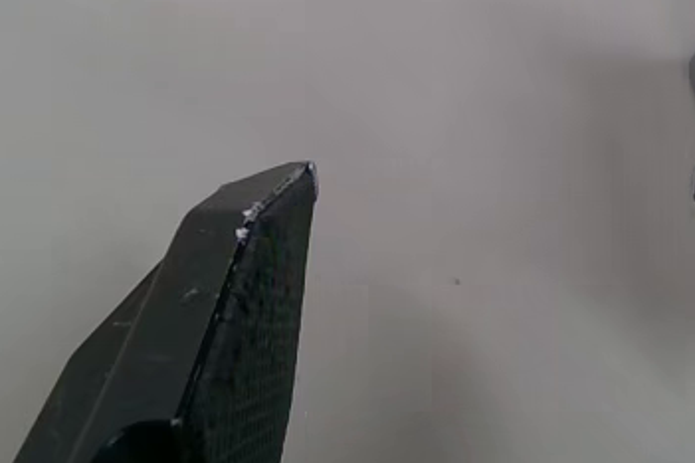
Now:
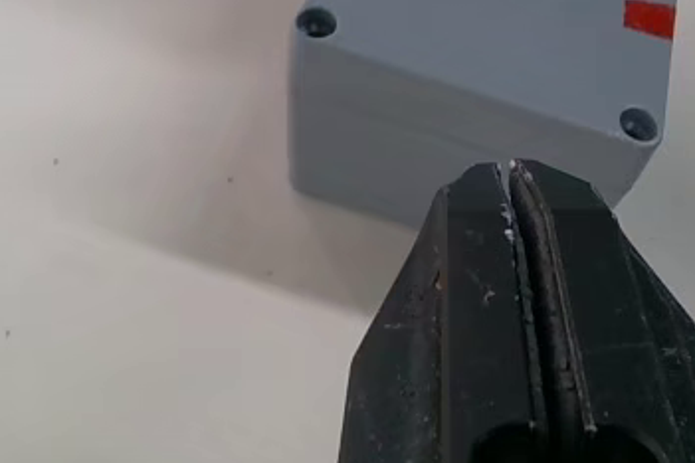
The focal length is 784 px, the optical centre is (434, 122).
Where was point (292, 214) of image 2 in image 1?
out of view
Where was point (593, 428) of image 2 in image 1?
on the gripper
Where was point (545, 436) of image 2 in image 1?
on the gripper
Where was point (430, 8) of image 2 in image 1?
out of view
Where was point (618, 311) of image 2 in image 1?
on the gripper
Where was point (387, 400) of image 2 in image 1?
on the gripper
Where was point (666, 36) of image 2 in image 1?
out of view
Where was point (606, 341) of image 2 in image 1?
on the gripper
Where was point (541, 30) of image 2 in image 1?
out of view
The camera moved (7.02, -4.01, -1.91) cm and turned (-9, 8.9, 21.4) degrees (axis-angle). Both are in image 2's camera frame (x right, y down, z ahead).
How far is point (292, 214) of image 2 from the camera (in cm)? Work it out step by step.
In image 1: out of view, so can't triangulate
Estimated depth ≈ 18.4 cm
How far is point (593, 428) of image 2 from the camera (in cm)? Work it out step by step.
In image 1: it moves with the camera, so can't triangulate
Estimated depth ≈ 5.8 cm
